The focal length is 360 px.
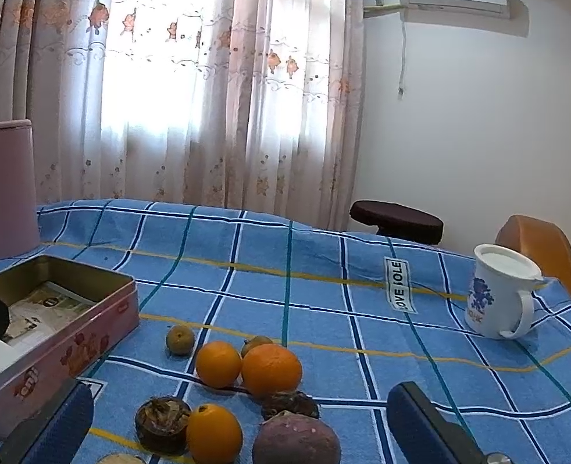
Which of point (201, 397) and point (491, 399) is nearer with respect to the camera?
point (201, 397)

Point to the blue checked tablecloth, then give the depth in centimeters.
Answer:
[351, 288], 46.3 centimeters

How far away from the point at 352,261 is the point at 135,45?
117.2 cm

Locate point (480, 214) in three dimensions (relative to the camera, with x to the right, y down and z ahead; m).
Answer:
(1.357, -0.158, 2.219)

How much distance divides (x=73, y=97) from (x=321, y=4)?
167.3 cm

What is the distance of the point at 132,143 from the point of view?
4.180 ft

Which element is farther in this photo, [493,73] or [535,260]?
[493,73]

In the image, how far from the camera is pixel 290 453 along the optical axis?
0.520ft

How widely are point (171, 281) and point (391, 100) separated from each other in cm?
247.0

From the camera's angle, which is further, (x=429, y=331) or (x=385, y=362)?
(x=429, y=331)

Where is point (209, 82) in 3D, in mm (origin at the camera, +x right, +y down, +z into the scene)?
(-310, -659, 1433)

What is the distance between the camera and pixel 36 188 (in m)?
0.959

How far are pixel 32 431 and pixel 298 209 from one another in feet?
7.225

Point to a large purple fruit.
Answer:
(296, 453)

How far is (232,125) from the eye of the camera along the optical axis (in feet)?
5.121

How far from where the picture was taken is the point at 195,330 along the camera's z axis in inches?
12.62

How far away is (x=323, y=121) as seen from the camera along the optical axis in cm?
219.7

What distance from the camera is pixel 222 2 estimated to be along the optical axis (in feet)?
4.338

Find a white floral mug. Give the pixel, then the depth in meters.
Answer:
[503,291], 0.366 meters

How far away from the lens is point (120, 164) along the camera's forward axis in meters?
1.217
